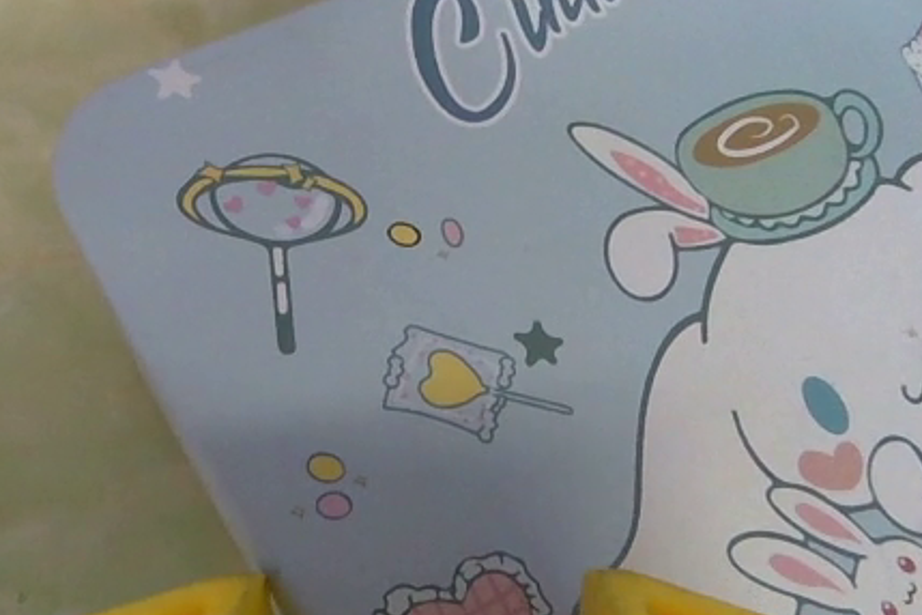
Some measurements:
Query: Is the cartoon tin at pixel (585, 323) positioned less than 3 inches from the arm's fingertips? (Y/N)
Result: Y
